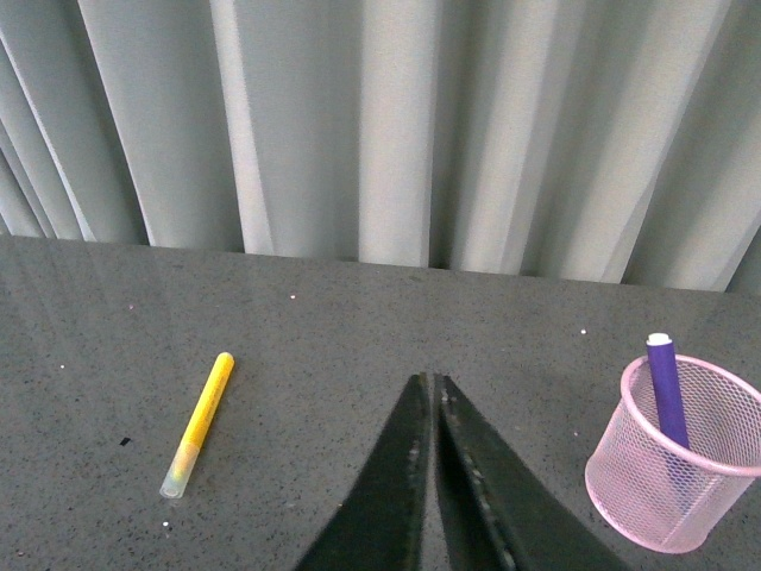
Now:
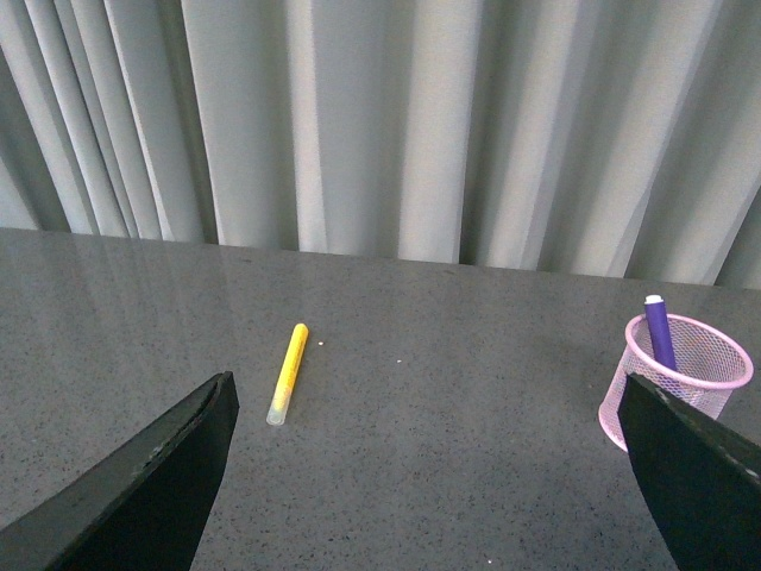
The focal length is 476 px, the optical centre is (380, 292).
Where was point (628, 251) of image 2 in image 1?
[626, 254]
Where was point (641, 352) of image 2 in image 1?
[640, 416]
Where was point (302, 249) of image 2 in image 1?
[246, 250]
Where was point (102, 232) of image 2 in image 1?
[12, 231]
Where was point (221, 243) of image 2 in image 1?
[152, 243]
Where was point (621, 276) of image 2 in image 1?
[618, 280]
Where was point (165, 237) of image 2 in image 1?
[87, 237]
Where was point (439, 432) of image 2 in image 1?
hidden
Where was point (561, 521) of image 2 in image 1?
out of view
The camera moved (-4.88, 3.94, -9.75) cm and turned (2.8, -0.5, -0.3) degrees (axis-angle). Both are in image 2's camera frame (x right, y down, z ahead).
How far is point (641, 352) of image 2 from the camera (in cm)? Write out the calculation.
Match in image 1: (640, 416)
Lens distortion: small
Without the rotation = (640, 416) rotated by (-2.8, 0.5, 0.3) degrees = (648, 443)
Disparity in y = 443 - 352 = 91 px
Pixels from centre = 443 - 292 = 151 px
Depth = (focal length · move down - pixels from centre · move ahead) / disparity = (476 · 3.94 - 151 · (-9.75)) / 91 = (1875.44 - (-1472.25)) / 91 = 3347.69 / 91 = 36.8 cm
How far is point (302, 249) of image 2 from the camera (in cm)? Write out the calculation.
Match in image 1: (246, 250)
Lens distortion: small
Without the rotation = (246, 250) rotated by (-2.8, 0.5, 0.3) degrees = (251, 273)
Disparity in x = 251 - 302 = -51 px
Pixels from centre = 251 - 380 = -129 px
Depth = (focal length · move right - pixels from centre · move ahead) / disparity = (476 · (-4.88) - (-129) · (-9.75)) / (-51) = (-2322.88 - 1257.75) / (-51) = -3580.63 / (-51) = 70.2 cm
